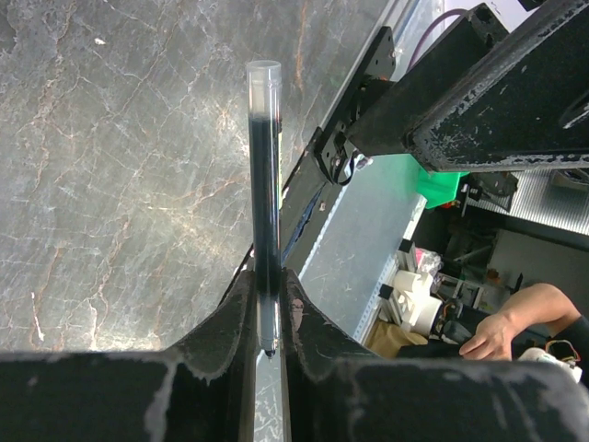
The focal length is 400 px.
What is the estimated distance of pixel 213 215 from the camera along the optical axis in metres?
0.32

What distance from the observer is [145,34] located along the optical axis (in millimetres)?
225

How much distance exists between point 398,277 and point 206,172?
74.0 centimetres

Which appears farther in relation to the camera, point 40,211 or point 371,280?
point 371,280

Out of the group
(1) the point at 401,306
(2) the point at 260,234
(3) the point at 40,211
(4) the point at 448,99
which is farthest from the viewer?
(1) the point at 401,306

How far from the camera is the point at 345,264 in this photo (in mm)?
622

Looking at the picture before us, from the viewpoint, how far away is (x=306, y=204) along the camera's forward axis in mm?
452

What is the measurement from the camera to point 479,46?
0.17 m

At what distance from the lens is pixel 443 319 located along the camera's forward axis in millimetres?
1065

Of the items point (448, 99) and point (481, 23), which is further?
point (481, 23)

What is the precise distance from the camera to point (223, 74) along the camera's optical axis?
0.29 meters

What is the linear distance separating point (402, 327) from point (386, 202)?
1.371 ft

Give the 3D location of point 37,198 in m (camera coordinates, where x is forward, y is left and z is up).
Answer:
(0.198, 0.134, 0.012)

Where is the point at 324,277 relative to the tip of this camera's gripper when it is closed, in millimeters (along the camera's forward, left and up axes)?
(413, -51, -60)

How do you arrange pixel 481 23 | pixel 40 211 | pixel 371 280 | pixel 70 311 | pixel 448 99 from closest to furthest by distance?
pixel 448 99 → pixel 481 23 → pixel 40 211 → pixel 70 311 → pixel 371 280

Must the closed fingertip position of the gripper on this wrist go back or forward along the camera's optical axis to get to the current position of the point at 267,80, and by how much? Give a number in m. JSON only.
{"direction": "back", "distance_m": 0.046}

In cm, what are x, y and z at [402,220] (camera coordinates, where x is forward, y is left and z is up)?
(84.3, -22.4, 0.1)

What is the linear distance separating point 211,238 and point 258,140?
0.23 metres

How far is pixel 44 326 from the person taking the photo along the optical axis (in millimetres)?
222

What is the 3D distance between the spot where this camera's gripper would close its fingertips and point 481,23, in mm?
135

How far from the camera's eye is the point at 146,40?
226mm

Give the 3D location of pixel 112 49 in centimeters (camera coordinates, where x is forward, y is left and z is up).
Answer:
(21.0, 9.9, 9.3)

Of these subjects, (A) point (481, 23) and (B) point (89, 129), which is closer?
(A) point (481, 23)

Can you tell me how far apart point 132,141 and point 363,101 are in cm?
30.3

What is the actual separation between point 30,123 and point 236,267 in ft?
0.73

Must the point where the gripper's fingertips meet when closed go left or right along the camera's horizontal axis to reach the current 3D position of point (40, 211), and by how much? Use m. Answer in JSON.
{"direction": "left", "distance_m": 0.124}

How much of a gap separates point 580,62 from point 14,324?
0.26m
